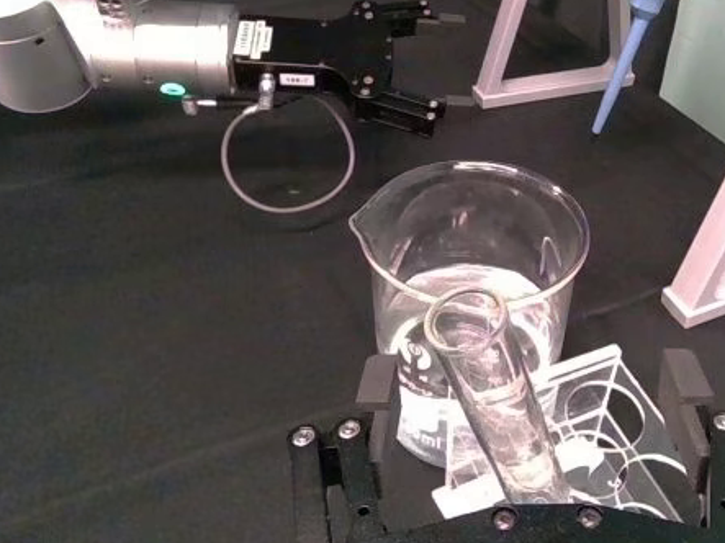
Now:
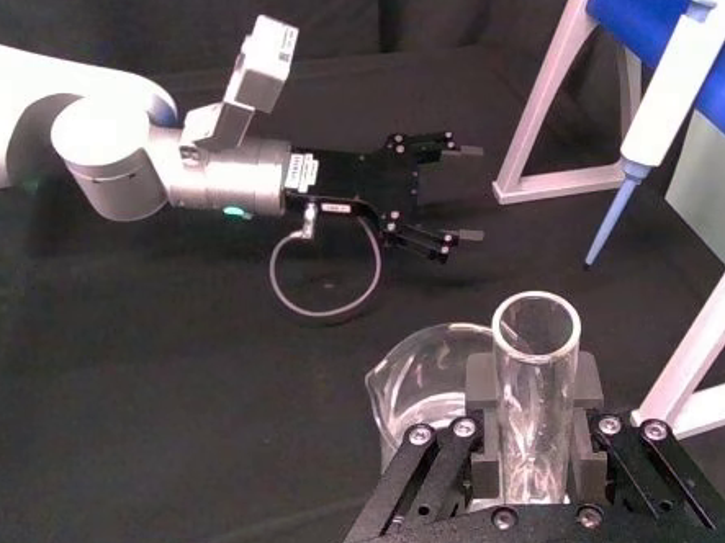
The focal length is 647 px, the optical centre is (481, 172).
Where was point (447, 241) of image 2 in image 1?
[433, 107]
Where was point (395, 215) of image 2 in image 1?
[368, 80]
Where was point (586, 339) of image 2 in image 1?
[596, 233]
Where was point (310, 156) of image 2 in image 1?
[262, 22]
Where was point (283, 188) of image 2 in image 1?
[232, 57]
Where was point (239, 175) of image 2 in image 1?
[177, 40]
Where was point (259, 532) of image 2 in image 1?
[225, 451]
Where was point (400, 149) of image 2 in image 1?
[368, 16]
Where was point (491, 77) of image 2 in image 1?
[458, 1]
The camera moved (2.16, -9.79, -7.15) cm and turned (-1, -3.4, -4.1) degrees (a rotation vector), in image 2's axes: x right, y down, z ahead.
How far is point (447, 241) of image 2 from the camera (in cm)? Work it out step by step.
In image 1: (433, 107)
Lens distortion: small
Without the rotation = (433, 107) rotated by (1, 3.4, 4.1) degrees = (477, 94)
Disparity in y = 94 − 241 = -147 px
Pixels from centre = 94 − 172 = -78 px
Depth = (focal length × move down − pixels from centre × move ahead) ÷ disparity = (647 × (-9.79) − (-78) × (-7.15)) ÷ (-147) = (-6334.13 − 557.7) ÷ (-147) = -6891.83 ÷ (-147) = 46.9 cm
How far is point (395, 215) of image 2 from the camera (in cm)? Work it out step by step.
In image 1: (368, 80)
Lens distortion: small
Without the rotation = (368, 80) rotated by (1, 3.4, 4.1) degrees = (414, 63)
Disparity in y = 63 − 215 = -152 px
Pixels from centre = 63 − 172 = -109 px
Depth = (focal length × move down − pixels from centre × move ahead) ÷ disparity = (647 × (-9.79) − (-109) × (-7.15)) ÷ (-152) = (-6334.13 − 779.35) ÷ (-152) = -7113.48 ÷ (-152) = 46.8 cm
